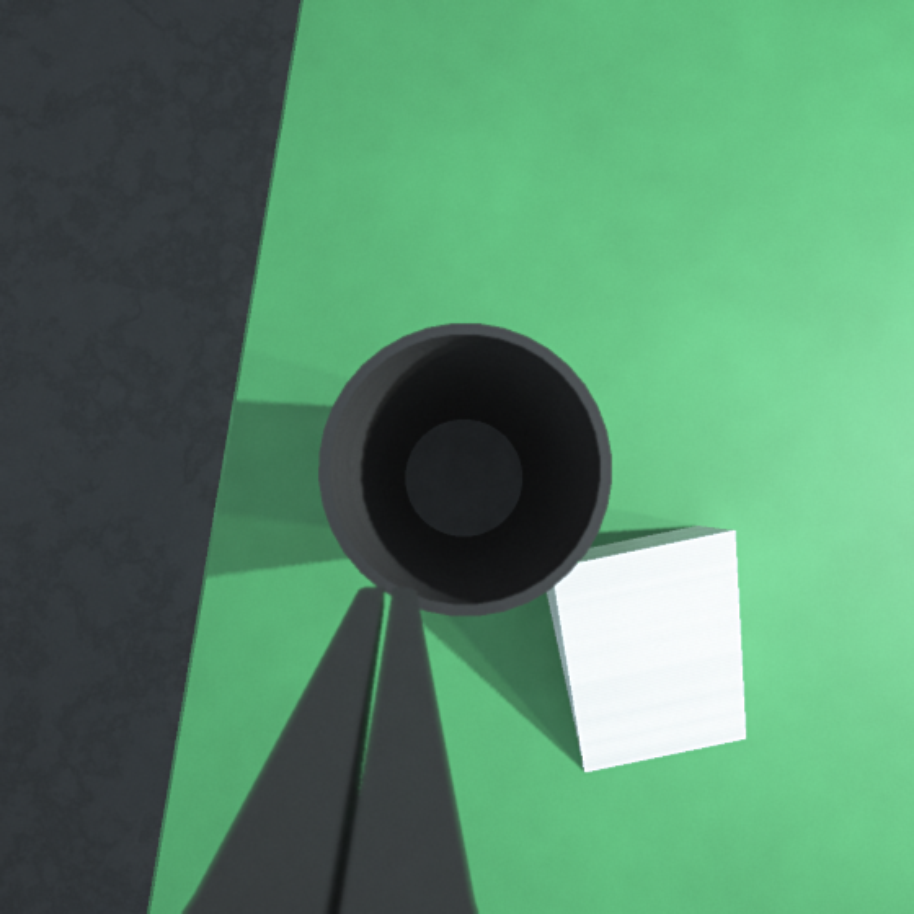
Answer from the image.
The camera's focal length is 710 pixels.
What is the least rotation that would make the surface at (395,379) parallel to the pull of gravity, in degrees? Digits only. 6
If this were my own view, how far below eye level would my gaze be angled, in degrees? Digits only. 87
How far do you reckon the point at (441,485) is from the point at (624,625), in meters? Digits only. 0.088
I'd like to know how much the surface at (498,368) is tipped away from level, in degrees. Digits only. 84
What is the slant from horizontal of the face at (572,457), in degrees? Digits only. 84
